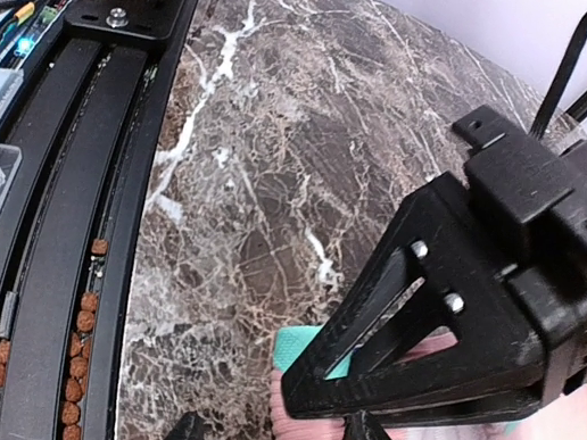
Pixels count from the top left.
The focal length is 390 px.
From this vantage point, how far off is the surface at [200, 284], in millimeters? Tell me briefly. The camera is separated from the surface at [200, 284] by 149 mm.
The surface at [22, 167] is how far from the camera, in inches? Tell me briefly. Relative to the camera, the surface at [22, 167] sits at a depth of 5.5 in.
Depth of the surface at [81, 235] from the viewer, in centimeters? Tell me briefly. The distance from the camera to the surface at [81, 235] is 13.7 cm.
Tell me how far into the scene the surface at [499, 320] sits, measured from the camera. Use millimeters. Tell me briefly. Relative to the camera, the surface at [499, 320] sits at a depth of 81 mm.
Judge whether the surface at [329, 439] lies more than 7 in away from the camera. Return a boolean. False
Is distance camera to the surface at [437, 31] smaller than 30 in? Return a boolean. True
